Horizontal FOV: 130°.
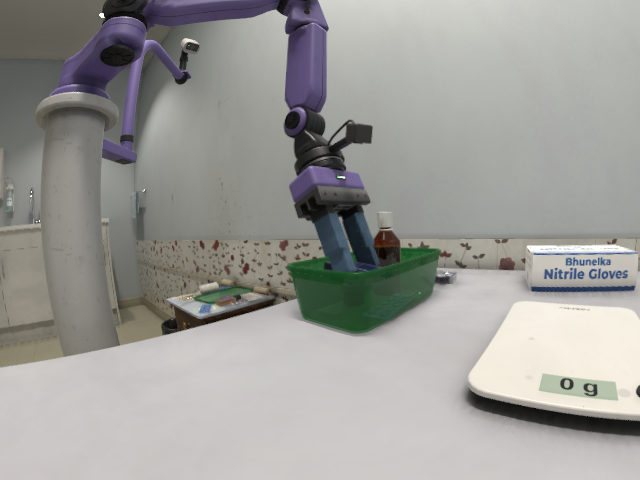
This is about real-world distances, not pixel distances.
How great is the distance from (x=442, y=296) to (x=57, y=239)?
24.09 inches

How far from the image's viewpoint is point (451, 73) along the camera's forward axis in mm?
589

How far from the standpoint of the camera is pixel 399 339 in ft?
0.929

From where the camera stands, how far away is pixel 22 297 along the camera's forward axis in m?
1.260

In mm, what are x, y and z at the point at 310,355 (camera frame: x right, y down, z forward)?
(-9, 114, 263)

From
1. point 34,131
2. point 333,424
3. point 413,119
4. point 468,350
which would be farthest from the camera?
point 34,131

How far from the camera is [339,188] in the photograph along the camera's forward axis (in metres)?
0.346

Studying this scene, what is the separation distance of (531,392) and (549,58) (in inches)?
28.92

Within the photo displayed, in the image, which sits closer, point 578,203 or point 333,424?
point 333,424

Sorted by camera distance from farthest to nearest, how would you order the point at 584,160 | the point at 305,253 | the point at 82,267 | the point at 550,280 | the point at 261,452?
the point at 305,253 → the point at 584,160 → the point at 550,280 → the point at 82,267 → the point at 261,452

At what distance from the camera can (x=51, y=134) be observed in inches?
10.87

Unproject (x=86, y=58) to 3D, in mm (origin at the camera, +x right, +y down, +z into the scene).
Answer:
(-358, -278, 261)

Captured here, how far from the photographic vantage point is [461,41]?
0.551 meters

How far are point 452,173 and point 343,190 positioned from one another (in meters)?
0.422

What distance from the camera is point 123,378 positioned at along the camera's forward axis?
7.66 inches

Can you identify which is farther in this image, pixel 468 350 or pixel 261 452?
pixel 468 350

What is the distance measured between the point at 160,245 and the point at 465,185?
2093 millimetres

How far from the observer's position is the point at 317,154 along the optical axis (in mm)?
346

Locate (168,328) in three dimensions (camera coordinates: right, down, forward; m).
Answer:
(-0.747, 0.436, 1.208)

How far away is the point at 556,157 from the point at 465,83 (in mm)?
289

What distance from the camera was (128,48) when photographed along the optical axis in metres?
0.274

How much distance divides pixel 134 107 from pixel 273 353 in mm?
676

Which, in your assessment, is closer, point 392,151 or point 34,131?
point 392,151
